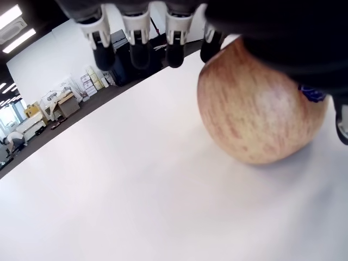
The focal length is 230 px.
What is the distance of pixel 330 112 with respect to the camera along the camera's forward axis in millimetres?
143

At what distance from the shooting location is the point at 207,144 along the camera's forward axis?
18.7 cm

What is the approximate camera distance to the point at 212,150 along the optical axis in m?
0.18

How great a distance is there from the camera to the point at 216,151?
0.571 feet

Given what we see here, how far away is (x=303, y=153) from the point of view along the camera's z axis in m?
0.13
